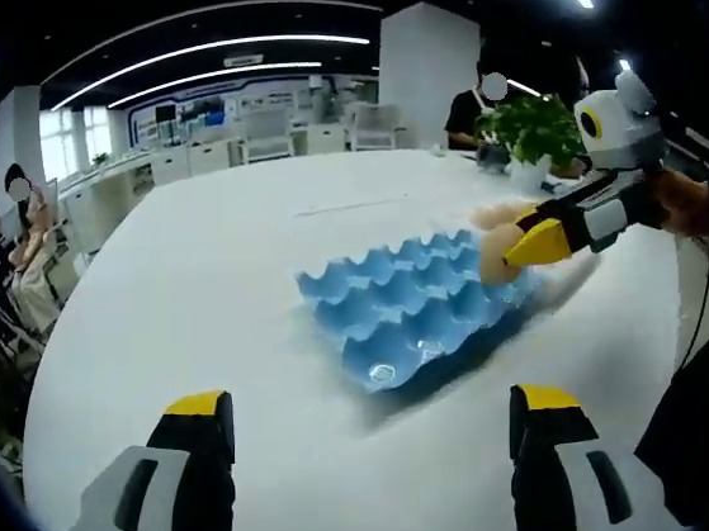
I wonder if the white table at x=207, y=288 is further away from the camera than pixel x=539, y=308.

yes

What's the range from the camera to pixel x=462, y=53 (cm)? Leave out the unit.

252.2

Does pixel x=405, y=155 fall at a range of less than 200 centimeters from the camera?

yes

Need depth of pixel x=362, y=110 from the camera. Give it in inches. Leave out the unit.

98.2

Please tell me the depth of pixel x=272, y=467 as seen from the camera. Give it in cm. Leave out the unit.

13.2

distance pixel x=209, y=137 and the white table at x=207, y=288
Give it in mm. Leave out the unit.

2548

